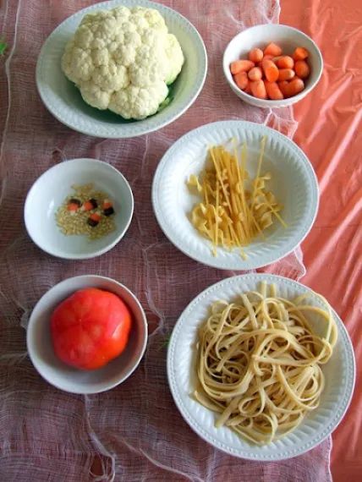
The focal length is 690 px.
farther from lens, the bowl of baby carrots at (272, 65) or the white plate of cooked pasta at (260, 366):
The bowl of baby carrots
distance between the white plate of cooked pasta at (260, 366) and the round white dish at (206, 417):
89 mm
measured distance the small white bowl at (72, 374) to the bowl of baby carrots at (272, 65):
512 mm
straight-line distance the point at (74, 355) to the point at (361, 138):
535 mm
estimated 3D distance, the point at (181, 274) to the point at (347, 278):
232 mm
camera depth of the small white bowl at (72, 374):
834 mm
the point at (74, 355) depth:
801 mm
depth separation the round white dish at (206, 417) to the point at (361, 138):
212 mm
